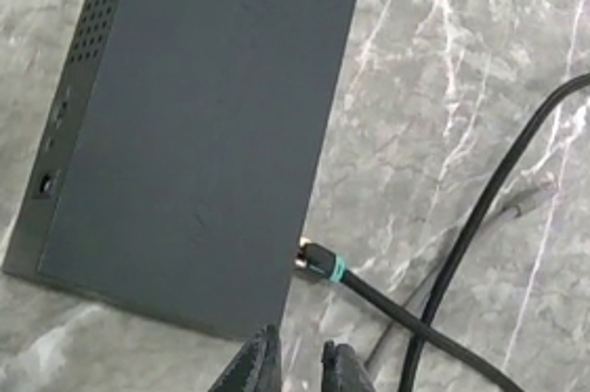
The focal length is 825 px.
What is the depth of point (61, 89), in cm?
27.0
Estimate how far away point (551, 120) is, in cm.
50.4
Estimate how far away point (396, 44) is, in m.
0.40
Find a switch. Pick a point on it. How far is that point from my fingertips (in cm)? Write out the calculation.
Where the fingertips would meet: pixel (307, 356), depth: about 14.9 cm
Switch: pixel (198, 97), depth: about 28.3 cm
Forward = object depth - fingertip depth = 28.3 - 14.9 = 13.4 cm
Right of the fingertips: about -4.3 cm
Down from the fingertips: about -7.3 cm
Total distance = sqrt(forward^2 + right^2 + down^2) = sqrt(13.4^2 + (-4.3)^2 + (-7.3)^2) = 15.9 cm
